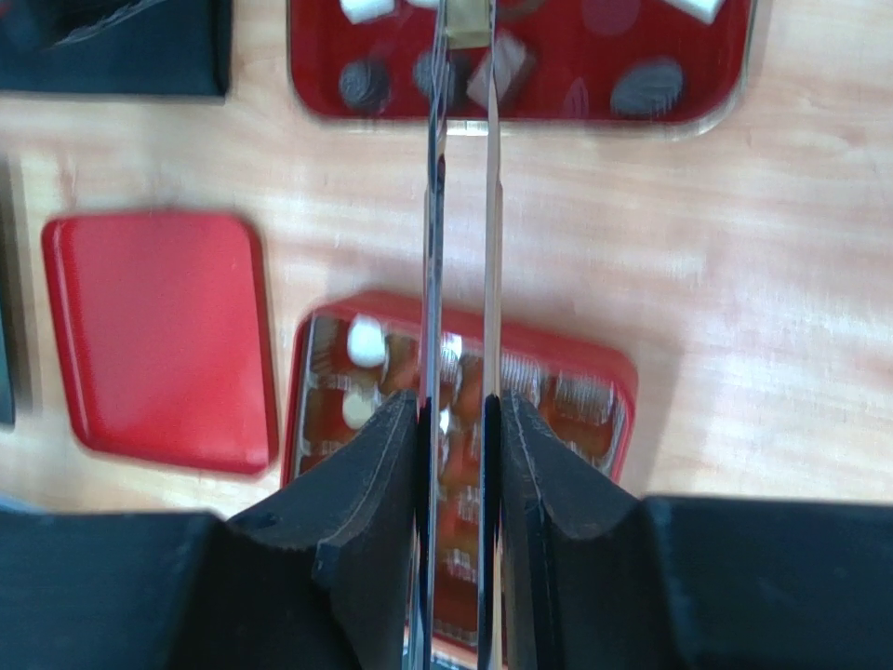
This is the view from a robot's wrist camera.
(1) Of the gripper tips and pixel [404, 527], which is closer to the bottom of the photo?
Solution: pixel [404, 527]
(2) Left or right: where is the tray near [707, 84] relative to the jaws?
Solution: right
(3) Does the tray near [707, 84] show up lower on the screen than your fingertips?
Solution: no
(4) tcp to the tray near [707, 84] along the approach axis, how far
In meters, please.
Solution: 0.198
